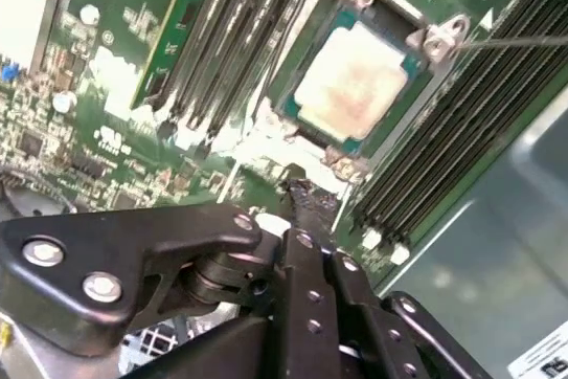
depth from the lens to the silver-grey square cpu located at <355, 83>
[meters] 0.196
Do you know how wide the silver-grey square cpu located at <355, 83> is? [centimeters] 4.4
